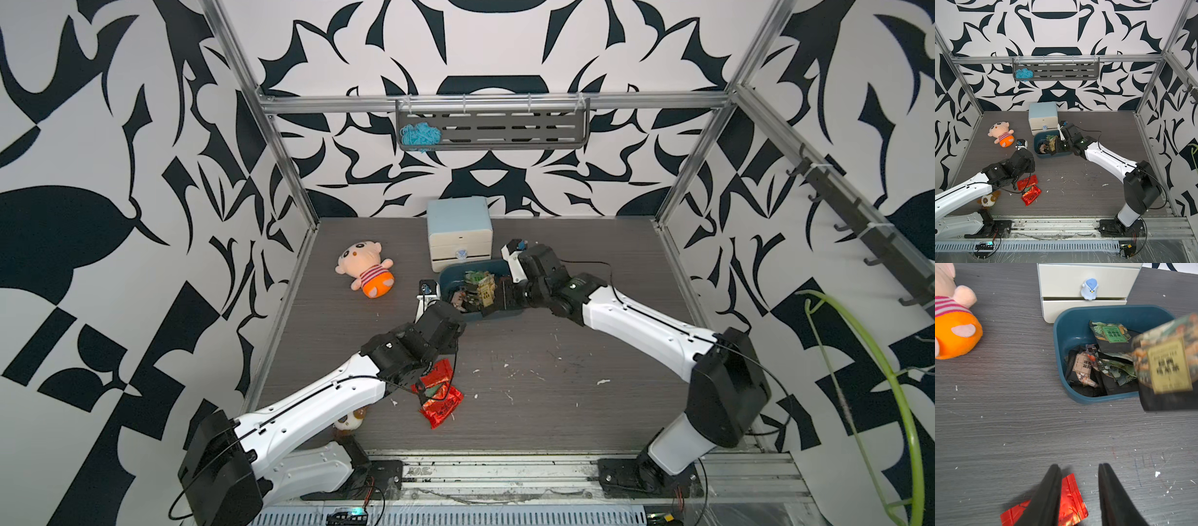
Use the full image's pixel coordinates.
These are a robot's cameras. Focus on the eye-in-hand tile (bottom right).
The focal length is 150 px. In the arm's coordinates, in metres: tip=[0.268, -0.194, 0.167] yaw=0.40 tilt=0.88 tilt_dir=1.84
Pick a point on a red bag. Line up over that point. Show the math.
Red bag: pixel (1070, 499)
Where the gripper would land: (1061, 463)
Gap right in the image ~ 0.012 m
Gap up in the image ~ -0.041 m
Image right, in the arm's axes = (cos(yaw), sin(yaw)) = (cos(0.40), sin(0.40)) = (0.921, 0.389)
Image up, in the arm's axes = (-sin(yaw), cos(yaw)) = (-0.389, 0.921)
Move = gap right * image right + gap up * image up = 0.012 * (0.921, 0.389) + (-0.041) * (-0.389, 0.921) = (0.027, -0.033) m
Target = tip + move = (0.268, -0.194) + (0.027, -0.033) = (0.295, -0.227) m
Distance to move = sqrt(0.027**2 + (-0.033)**2) = 0.043 m
Lined up before moving (within 0.02 m)? 0.043 >= 0.02, so no
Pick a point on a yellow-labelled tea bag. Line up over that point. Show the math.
Yellow-labelled tea bag: pixel (1171, 363)
Where the gripper would land: (1061, 463)
Gap right in the image ~ 0.098 m
Gap up in the image ~ 0.091 m
Image right, in the arm's axes = (cos(yaw), sin(yaw)) = (cos(0.40), sin(0.40)) = (0.921, 0.389)
Image up, in the arm's axes = (-sin(yaw), cos(yaw)) = (-0.389, 0.921)
Move = gap right * image right + gap up * image up = 0.098 * (0.921, 0.389) + 0.091 * (-0.389, 0.921) = (0.055, 0.122) m
Target = tip + move = (0.268, -0.194) + (0.055, 0.122) = (0.323, -0.072) m
Distance to move = sqrt(0.055**2 + 0.122**2) = 0.134 m
Lined up before moving (within 0.02 m)? 0.134 >= 0.02, so no
